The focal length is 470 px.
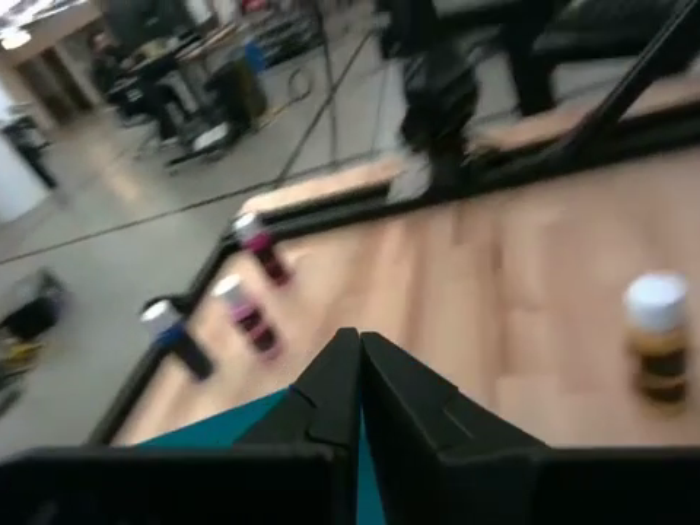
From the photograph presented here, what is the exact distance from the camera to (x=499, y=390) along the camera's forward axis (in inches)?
14.87

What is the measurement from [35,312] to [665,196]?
3.339 metres

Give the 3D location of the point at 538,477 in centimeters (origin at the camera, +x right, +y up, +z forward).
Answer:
(1.4, -1.7, 3.7)

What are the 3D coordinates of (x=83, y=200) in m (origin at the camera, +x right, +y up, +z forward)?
(-2.906, 0.678, 4.937)

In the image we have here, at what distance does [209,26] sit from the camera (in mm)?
4793

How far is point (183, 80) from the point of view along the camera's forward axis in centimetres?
410.4

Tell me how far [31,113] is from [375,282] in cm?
659.2

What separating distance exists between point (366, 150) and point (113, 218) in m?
2.433

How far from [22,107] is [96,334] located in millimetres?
4414

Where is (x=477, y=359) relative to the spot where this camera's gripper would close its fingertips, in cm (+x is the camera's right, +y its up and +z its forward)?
(10.6, -6.3, 30.0)

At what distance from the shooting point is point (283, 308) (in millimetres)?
577

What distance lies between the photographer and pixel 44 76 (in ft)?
18.087

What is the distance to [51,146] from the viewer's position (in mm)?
5768

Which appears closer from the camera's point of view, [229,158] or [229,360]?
[229,360]

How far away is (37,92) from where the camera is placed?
5.535 meters

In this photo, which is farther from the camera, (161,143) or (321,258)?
(161,143)

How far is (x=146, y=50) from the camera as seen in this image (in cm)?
370.6

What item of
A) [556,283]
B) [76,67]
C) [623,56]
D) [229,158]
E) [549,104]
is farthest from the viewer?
[76,67]

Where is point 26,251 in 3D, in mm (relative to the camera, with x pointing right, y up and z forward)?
(-3140, 107, 4342)

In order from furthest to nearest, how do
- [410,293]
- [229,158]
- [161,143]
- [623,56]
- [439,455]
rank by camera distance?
[161,143] → [229,158] → [623,56] → [410,293] → [439,455]

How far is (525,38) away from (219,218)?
2704 millimetres

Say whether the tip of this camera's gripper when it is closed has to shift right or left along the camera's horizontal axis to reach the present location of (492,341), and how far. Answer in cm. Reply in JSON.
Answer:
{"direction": "right", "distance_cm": 12.0}

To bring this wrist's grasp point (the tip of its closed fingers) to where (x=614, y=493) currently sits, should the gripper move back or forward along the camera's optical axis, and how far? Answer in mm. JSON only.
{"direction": "back", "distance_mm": 73}

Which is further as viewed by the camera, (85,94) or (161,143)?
(85,94)

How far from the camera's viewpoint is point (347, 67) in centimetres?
489.1

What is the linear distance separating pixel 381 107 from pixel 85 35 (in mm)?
4165

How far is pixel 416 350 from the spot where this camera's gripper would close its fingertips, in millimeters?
344
